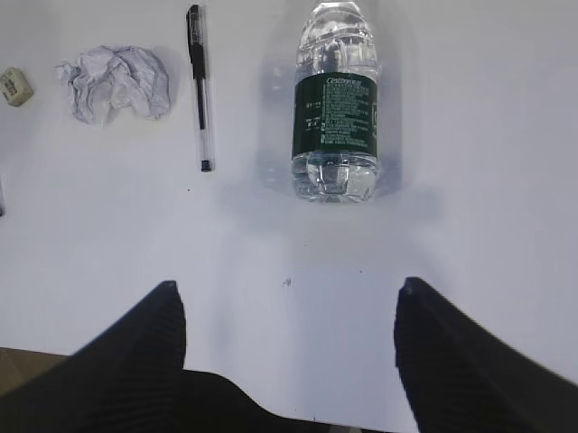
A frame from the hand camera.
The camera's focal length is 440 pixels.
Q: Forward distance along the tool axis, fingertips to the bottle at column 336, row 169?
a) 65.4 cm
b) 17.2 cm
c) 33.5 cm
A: b
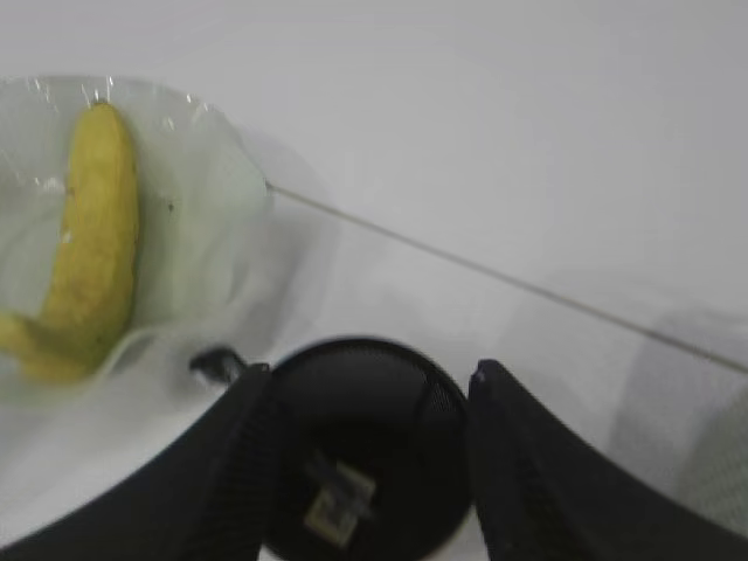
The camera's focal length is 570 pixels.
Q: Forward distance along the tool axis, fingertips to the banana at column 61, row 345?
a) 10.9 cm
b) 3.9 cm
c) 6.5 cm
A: a
